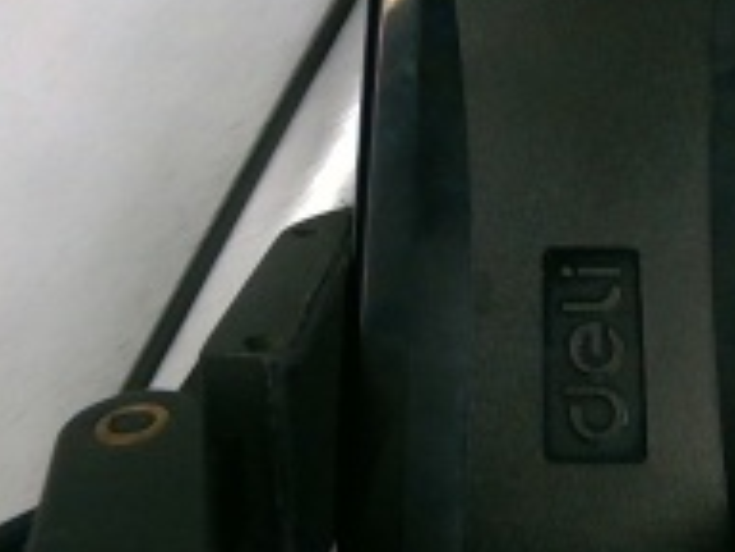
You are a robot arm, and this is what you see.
* **the spot at [595, 70] camera range:** 8 cm
* **depth reading for the spot at [361, 438]:** 8 cm
* **camera range to the spot at [174, 124]:** 14 cm
* **camera range to the spot at [415, 297]:** 8 cm
* **the spot at [514, 389] → the spot at [174, 124] length:** 8 cm
* **the spot at [606, 32] distance from the spot at [415, 297]:** 3 cm
